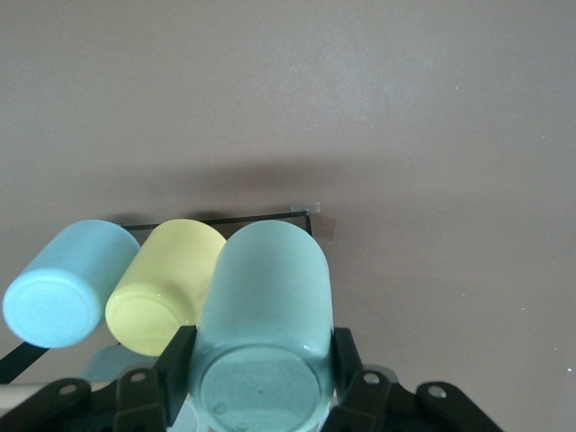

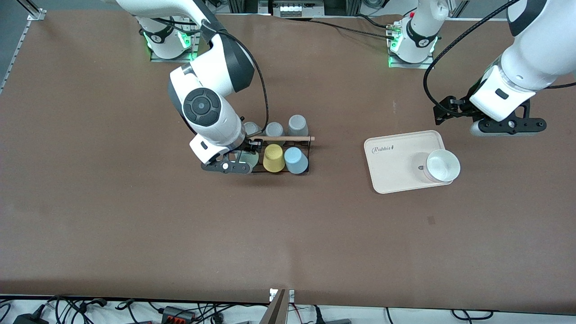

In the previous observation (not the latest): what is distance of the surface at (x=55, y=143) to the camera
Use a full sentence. The camera is separated from the surface at (x=55, y=143) by 34.8 cm.
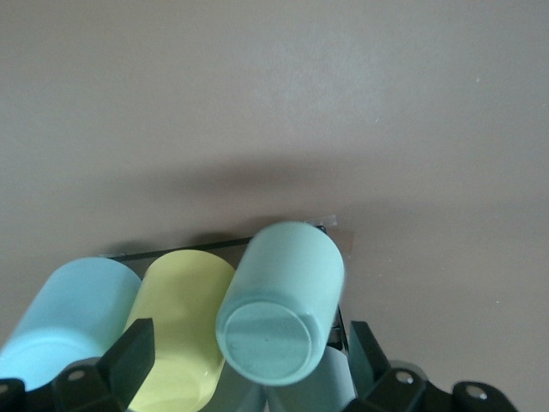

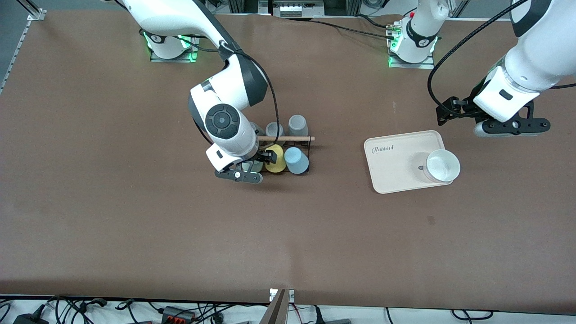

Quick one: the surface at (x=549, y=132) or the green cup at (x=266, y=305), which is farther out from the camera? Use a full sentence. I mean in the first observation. In terms of distance to the camera, between the green cup at (x=266, y=305) and the surface at (x=549, y=132) the larger belongs to the surface at (x=549, y=132).
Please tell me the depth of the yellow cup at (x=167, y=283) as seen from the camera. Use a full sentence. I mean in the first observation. The depth at the yellow cup at (x=167, y=283) is 22.1 cm.
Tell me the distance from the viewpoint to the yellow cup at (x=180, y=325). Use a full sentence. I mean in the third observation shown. Along the camera's viewing axis, the yellow cup at (x=180, y=325) is 18.5 cm out.
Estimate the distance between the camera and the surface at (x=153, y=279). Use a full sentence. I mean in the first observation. From where the picture was taken, the surface at (x=153, y=279) is about 22.0 cm away.
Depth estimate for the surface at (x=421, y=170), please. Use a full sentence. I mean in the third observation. The range from the camera to the surface at (x=421, y=170) is 29.9 cm.
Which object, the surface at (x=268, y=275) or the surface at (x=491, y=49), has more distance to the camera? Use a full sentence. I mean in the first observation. From the camera's viewpoint, the farther of the surface at (x=268, y=275) and the surface at (x=491, y=49) is the surface at (x=491, y=49).
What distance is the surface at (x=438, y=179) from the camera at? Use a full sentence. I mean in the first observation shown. The distance between the lens and the surface at (x=438, y=179) is 34.4 cm.
